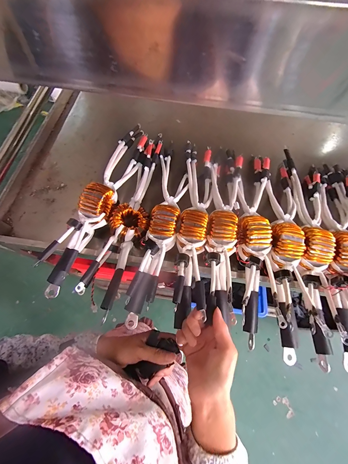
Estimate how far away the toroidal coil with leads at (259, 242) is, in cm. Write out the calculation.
Edge pixels: (260, 158), (279, 327)
Real size ~ 32.7 cm
Size in pixels = sqrt((279 - 260)**2 + (327 - 158)**2) = 170 px
Focal length ~ 210 px
Depth = focal length * real size / size in pixels = 210 * 32.7 / 170 = 40.4 cm
